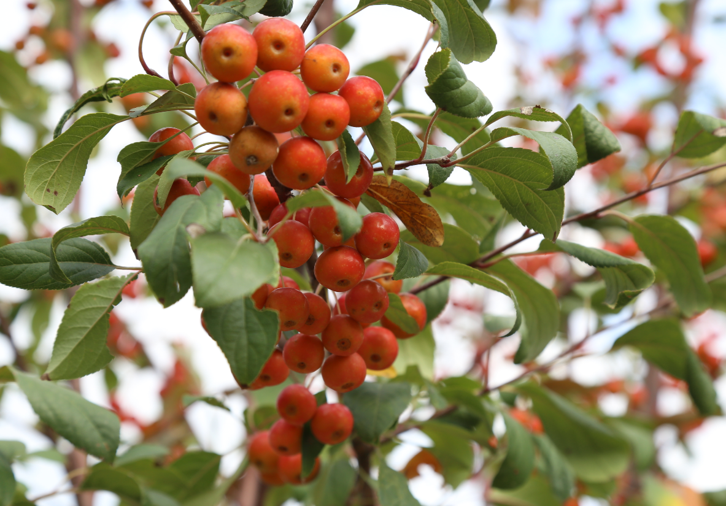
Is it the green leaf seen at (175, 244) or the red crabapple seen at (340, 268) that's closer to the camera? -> The green leaf is closer.
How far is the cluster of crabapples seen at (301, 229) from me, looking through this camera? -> Around 12.0 in.
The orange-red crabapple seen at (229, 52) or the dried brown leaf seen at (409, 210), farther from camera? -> The dried brown leaf is more distant.
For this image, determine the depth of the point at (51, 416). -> I'd say 14.5 in.
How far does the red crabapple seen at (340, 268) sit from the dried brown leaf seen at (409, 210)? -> About 1.9 in.
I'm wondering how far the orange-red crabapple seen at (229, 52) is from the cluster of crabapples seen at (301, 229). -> Somewhere around 2.8 in.
